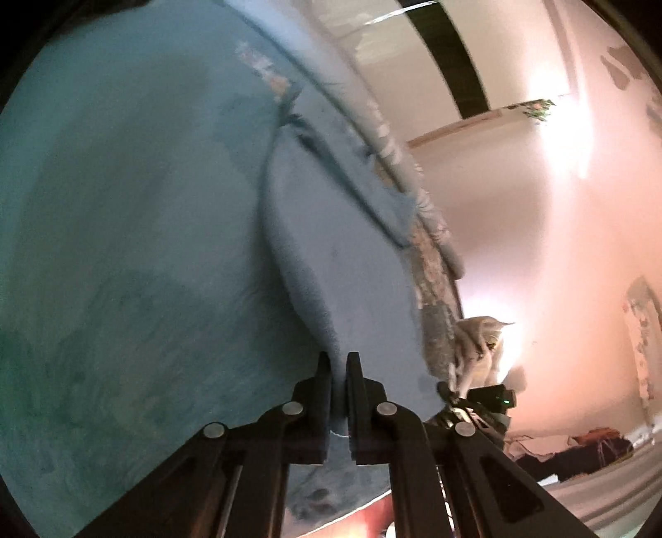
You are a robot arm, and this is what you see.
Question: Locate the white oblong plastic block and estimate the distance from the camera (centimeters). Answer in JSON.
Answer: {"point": null, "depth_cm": null}

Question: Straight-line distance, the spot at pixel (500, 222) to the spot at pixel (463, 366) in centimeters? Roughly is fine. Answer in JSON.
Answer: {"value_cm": 222}

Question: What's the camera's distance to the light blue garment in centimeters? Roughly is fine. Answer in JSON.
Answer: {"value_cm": 21}

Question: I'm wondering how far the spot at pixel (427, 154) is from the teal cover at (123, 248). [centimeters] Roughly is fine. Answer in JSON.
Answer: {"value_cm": 379}

